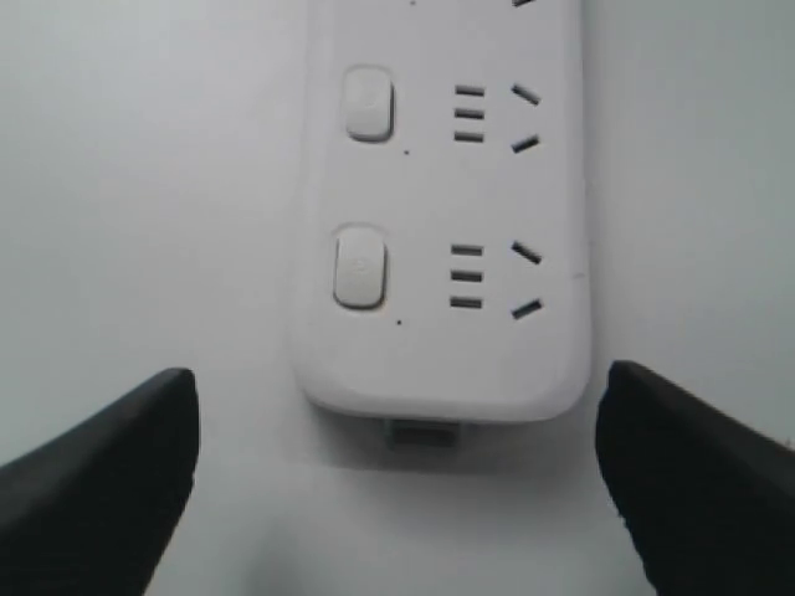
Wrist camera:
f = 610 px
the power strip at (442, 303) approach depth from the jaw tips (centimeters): 3
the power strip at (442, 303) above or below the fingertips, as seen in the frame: above
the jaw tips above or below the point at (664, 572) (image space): above
